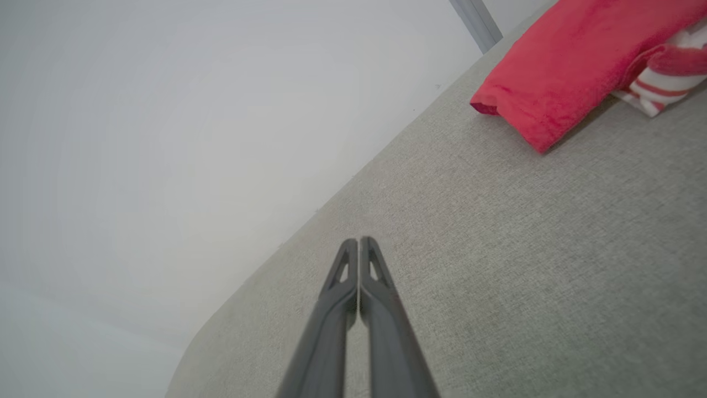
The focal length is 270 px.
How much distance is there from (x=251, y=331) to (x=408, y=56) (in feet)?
1.676

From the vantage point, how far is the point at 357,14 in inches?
17.47

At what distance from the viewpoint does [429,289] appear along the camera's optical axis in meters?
0.204

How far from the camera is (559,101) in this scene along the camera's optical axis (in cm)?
18.2

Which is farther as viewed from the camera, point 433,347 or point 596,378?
point 433,347

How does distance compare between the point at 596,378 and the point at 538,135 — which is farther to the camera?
the point at 538,135

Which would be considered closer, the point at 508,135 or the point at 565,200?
the point at 565,200

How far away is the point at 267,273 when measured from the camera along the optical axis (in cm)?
45.3

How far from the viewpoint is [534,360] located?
0.139m

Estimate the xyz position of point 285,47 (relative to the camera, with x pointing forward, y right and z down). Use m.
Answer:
(0.446, -0.112, -0.249)

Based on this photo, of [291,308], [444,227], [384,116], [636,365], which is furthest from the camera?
[384,116]

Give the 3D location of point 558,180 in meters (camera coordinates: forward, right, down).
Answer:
(0.182, 0.139, -0.012)

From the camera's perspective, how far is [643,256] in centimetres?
12.9

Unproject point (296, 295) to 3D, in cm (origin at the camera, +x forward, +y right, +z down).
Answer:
(33.1, -6.8, 11.7)

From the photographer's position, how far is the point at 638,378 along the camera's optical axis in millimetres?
109

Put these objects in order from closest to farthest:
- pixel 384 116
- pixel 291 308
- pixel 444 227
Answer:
pixel 444 227
pixel 291 308
pixel 384 116

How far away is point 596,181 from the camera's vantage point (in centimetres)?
16.5

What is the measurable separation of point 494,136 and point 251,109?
0.396 meters

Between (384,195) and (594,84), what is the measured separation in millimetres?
207

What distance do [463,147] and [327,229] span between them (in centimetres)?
20.6

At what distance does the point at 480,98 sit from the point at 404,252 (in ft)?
0.514

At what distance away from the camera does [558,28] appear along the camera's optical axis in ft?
0.682

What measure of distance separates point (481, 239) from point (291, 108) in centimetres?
40.3
